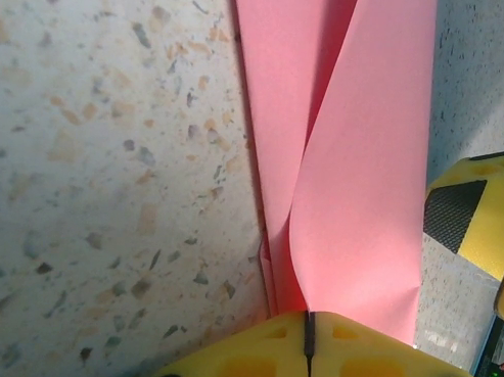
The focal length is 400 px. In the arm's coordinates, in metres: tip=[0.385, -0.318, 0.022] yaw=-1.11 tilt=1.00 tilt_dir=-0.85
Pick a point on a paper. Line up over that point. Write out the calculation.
Paper: pixel (337, 21)
Going straight down, the gripper lands at: (277, 320)
Gap right in the picture ≈ 0.016 m
Gap up in the picture ≈ 0.070 m
Picture right, in the arm's axes = (cos(yaw), sin(yaw)) = (cos(-1.11), sin(-1.11)) = (0.445, -0.896)
Picture up, in the arm's axes = (-sin(yaw), cos(yaw)) = (0.896, 0.445)
Move = gap right · picture right + gap up · picture up = 0.016 · (0.445, -0.896) + 0.070 · (0.896, 0.445) = (0.070, 0.017) m
Target = tip + move = (0.385, -0.318) + (0.070, 0.017) = (0.455, -0.301) m
Length of the move = √(0.070² + 0.017²) = 0.072 m
Lined up to begin with (within 0.02 m)? 0.072 ≥ 0.02, so no
